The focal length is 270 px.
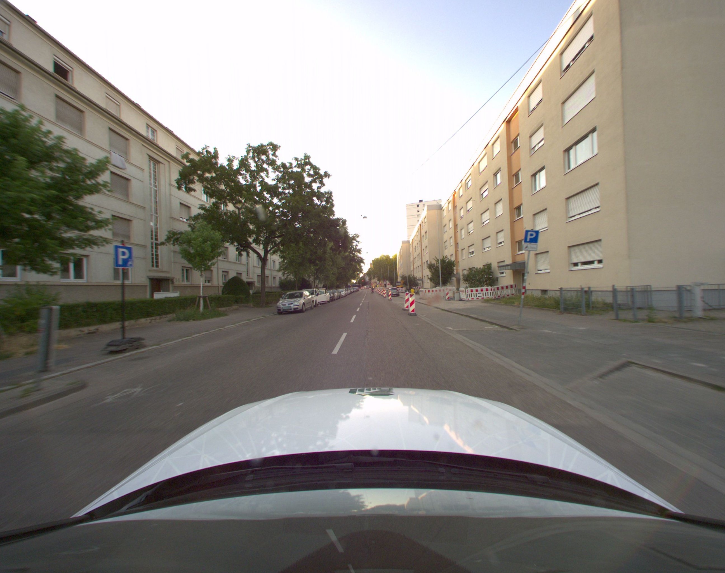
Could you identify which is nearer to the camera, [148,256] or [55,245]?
[55,245]

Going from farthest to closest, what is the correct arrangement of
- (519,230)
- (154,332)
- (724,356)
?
(519,230)
(154,332)
(724,356)

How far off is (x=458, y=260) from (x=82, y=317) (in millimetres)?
39397

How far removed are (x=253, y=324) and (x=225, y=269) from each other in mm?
24359

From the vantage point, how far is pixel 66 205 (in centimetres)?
799

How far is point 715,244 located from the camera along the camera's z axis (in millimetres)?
11540

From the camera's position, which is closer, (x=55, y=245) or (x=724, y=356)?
(x=724, y=356)

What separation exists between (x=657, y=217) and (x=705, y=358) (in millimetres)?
10364

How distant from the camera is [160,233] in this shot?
23.5 metres

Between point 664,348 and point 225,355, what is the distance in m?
9.51

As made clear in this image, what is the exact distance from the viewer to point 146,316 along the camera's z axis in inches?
510

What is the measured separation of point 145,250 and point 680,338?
29.4 metres

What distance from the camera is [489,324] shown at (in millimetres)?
10232

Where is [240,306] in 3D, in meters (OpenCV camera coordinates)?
(-11.09, 1.89, 23.74)

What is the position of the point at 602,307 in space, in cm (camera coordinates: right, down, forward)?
(1033, 97, 1193)

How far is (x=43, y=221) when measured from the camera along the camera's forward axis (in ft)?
25.3

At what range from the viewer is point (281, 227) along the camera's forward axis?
1868 cm

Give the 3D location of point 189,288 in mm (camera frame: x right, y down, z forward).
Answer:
(-17475, 339, 26613)

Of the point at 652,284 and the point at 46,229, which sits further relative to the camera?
the point at 652,284

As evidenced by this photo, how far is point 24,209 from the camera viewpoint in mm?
6632

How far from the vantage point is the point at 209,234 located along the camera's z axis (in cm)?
1576

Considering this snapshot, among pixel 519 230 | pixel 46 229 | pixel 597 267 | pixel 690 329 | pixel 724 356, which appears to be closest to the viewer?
pixel 724 356

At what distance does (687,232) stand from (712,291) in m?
2.70
